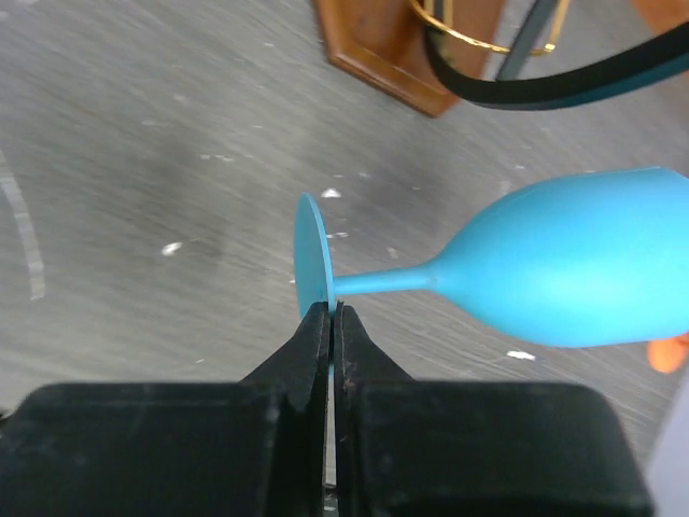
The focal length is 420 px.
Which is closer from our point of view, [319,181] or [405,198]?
[319,181]

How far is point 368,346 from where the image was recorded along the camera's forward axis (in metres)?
0.102

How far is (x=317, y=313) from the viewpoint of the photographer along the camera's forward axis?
0.131 metres

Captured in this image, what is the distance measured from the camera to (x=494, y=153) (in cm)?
33.7

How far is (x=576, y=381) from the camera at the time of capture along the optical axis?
0.419 m

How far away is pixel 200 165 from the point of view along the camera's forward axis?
0.819ft

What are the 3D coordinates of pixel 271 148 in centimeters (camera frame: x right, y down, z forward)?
(-4.2, -7.2, 26.5)

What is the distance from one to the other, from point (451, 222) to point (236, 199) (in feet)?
0.545

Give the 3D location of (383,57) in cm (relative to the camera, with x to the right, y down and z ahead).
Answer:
(2.9, -13.5, 27.5)

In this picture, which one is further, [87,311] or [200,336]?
[200,336]

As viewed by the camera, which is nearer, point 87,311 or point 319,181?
point 87,311

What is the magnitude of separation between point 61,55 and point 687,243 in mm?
293

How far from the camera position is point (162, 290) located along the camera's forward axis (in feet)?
0.822

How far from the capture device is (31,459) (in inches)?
1.21

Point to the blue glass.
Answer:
[571, 269]

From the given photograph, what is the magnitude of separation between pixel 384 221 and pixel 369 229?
1.4 cm

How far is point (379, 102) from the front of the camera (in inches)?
11.43

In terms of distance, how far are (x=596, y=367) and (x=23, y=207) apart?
19.61 inches
